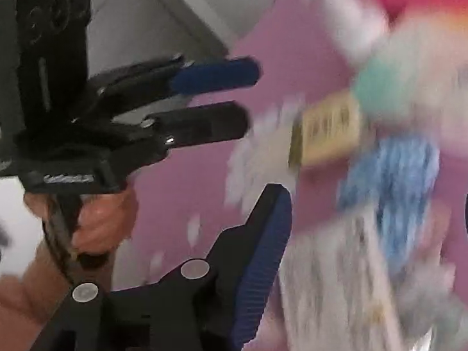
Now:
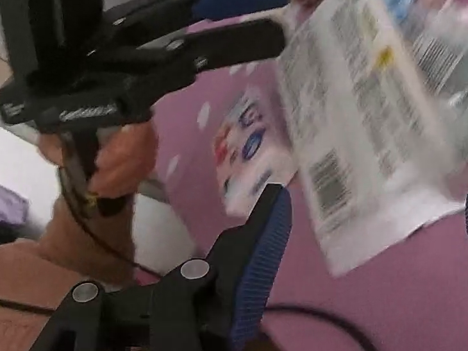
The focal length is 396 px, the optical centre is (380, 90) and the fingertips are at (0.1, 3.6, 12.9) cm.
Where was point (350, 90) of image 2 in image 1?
[345, 327]
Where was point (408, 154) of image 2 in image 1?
out of view
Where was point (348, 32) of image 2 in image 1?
[350, 278]
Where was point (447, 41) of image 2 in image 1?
[426, 300]
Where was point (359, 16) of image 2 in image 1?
[362, 272]
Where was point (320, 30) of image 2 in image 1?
[325, 262]
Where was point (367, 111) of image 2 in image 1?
[355, 347]
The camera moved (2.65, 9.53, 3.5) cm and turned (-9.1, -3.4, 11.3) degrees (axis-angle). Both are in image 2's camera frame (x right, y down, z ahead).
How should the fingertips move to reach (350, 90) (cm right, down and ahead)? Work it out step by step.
Same point in image 1: (345, 327)
Lens distortion: too large to triangulate
Estimated depth ≈ 17.2 cm
Right of the camera = (x − centre x) × depth / focal length = (350 − 380) × 17.2 / 396 = -1.3 cm
Down from the camera = (y − centre y) × depth / focal length = (90 − 90) × 17.2 / 396 = 0.0 cm
Offset = (right, down, depth) − fingertips = (-1.3, 0.0, 17.2) − (0.1, 3.6, 12.9) = (-1.4, -3.6, 4.3) cm
Between the fingers? no
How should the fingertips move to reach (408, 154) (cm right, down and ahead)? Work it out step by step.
Same point in image 1: out of view, so can't triangulate
Estimated depth ≈ 14.8 cm
Right of the camera = (x − centre x) × depth / focal length = (408 − 380) × 14.8 / 396 = 1.0 cm
Down from the camera = (y − centre y) × depth / focal length = (154 − 90) × 14.8 / 396 = 2.4 cm
Offset = (right, down, depth) − fingertips = (1.0, 2.4, 14.8) − (0.1, 3.6, 12.9) = (0.9, -1.2, 1.9) cm
Between the fingers? no
